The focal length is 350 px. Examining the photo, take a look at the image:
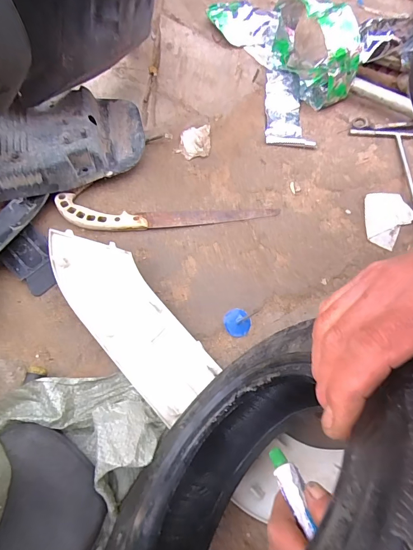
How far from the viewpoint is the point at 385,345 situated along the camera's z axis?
6.55 inches

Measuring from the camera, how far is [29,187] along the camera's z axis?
540 mm

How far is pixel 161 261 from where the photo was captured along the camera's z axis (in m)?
0.543

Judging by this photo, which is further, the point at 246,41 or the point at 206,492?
the point at 246,41

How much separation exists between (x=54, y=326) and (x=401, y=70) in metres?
0.775

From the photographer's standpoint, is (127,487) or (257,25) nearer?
(127,487)

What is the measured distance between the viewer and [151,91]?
67.8 centimetres

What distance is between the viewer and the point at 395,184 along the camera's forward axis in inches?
24.56

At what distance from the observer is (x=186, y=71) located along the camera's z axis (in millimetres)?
701

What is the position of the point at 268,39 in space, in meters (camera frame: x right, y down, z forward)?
(0.129, -0.492, 0.730)

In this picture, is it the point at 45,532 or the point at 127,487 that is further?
the point at 127,487

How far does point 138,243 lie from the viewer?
55.3 cm

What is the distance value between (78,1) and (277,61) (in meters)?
0.434

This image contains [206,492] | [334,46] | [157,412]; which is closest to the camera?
[206,492]

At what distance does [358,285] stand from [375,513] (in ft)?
0.398

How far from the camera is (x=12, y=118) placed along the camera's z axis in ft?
1.803

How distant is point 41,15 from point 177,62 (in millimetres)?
339

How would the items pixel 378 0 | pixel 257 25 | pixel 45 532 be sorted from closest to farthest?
1. pixel 45 532
2. pixel 257 25
3. pixel 378 0

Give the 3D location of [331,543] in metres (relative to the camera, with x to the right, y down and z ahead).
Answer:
(0.055, 0.118, 0.154)

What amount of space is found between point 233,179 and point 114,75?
31.8 centimetres

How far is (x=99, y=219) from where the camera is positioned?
1.818ft

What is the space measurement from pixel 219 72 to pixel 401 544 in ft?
2.552

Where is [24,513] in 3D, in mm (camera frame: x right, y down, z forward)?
(-176, 231, 339)
